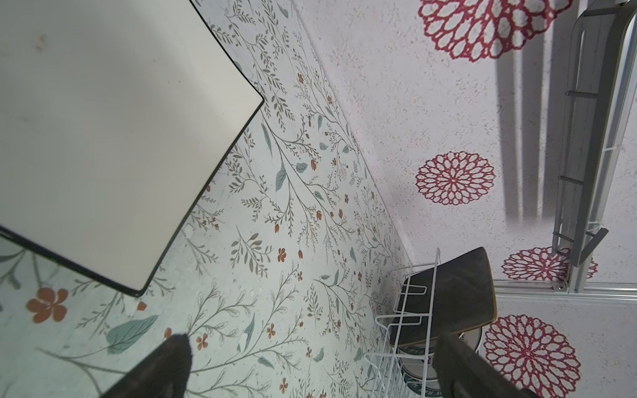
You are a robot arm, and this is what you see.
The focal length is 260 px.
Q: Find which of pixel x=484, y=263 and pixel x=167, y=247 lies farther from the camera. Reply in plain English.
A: The farther one is pixel x=484, y=263.
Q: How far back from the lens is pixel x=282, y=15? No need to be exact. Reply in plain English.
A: 39 centimeters or so.
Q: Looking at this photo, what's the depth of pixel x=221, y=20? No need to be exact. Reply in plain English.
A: 29 centimeters from the camera.
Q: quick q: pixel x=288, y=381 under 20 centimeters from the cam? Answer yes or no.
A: no
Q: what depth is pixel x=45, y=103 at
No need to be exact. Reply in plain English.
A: It's roughly 16 centimeters from the lens.
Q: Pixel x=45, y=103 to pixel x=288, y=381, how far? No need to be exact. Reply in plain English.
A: I'd say 32 centimeters.
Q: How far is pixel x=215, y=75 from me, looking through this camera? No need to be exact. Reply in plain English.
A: It's 26 centimeters away.
